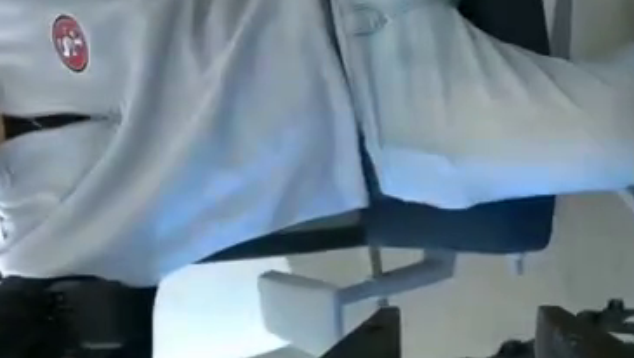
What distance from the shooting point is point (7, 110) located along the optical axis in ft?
2.451

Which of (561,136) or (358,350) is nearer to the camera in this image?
(358,350)

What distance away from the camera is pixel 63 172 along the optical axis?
2.371 feet

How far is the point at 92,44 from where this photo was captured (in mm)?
756

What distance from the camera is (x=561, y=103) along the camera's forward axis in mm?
576

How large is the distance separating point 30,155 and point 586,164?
0.636 metres

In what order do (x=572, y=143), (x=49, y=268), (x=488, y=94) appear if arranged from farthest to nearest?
(x=49, y=268) → (x=488, y=94) → (x=572, y=143)

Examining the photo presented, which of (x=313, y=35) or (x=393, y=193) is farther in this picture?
(x=393, y=193)

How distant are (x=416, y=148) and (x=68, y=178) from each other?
41.3 cm

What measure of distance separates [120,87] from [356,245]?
1.652 feet

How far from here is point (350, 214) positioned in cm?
102.8

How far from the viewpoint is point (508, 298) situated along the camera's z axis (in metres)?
1.372

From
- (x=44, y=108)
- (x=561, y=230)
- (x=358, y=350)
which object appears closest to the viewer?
(x=358, y=350)

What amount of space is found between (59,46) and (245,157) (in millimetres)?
261

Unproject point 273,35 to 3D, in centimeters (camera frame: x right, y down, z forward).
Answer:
(-4.9, -17.5, 73.2)

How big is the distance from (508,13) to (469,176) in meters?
0.219

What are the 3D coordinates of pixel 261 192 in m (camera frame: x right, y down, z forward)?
(-0.068, 0.018, 0.751)

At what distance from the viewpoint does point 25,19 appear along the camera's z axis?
76.5 cm

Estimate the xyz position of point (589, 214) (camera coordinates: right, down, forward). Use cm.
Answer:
(57.6, 7.2, 111.4)

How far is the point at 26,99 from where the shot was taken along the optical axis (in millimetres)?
751

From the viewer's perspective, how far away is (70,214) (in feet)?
2.276

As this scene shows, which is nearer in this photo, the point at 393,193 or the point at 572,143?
the point at 572,143

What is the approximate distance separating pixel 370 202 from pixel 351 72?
0.765ft
